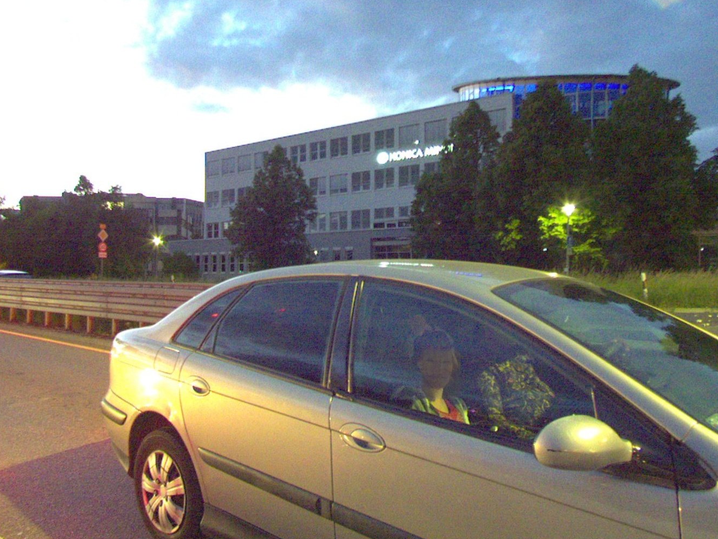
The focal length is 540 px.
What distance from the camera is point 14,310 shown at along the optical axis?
541 inches

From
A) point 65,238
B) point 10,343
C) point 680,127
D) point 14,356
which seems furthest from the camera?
point 65,238

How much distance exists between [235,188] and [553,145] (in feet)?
134

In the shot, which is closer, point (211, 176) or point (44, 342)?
point (44, 342)

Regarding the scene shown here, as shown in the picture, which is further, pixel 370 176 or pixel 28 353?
pixel 370 176

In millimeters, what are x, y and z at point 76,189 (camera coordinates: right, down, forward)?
(-33370, -9263, 61440)

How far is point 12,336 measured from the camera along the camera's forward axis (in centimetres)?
1105

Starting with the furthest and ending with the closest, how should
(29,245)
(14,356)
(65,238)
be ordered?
(29,245) > (65,238) > (14,356)

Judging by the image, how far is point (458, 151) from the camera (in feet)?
118

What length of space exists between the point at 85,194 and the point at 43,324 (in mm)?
54938

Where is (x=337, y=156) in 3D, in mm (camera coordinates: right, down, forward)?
(-2295, -11096, 54606)

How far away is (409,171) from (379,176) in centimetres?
310

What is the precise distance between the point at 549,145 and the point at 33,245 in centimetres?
6224

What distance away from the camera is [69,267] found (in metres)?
59.7

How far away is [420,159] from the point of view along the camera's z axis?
4961 cm

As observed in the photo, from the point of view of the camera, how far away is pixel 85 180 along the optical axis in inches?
2471

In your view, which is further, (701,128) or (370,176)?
(370,176)

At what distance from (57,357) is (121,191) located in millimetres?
46840

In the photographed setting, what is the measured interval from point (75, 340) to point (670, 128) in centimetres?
3049

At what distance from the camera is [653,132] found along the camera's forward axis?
107 ft

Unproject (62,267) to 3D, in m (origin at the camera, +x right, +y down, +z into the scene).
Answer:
(-34.36, -0.25, 60.18)

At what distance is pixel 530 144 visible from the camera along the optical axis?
29.9 m

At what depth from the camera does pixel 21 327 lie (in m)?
13.0
